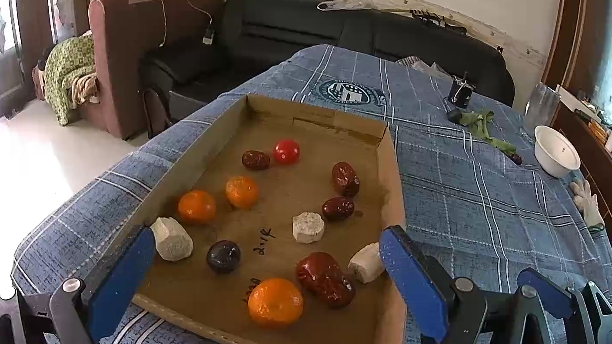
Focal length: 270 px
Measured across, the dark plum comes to 2.6 cm.
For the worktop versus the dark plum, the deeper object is the worktop.
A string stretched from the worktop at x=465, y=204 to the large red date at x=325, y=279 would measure 23.7 cm.
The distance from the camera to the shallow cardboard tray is 25.2 cm.
